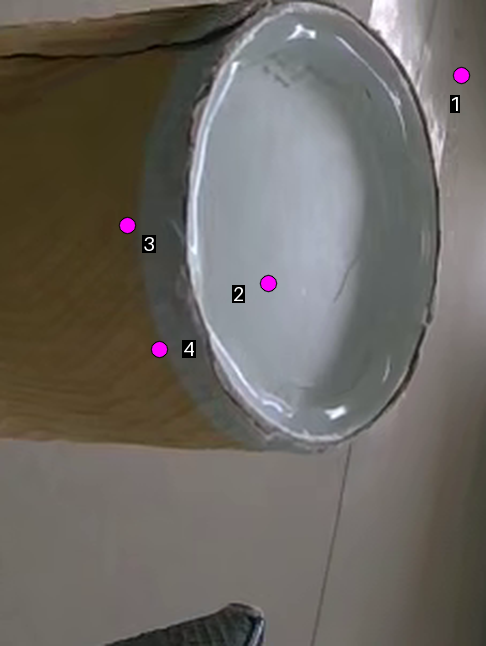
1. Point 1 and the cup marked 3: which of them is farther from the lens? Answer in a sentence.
Of point 1 and the cup marked 3, the one sitting further away is point 1.
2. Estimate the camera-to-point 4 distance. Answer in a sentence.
The camera sees point 4 at a depth of 3.6 in.
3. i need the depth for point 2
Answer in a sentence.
The distance from the camera to point 2 is 3.5 in.
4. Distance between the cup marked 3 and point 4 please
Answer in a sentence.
The direct distance between the cup marked 3 and point 4 works out to 0.5 in.
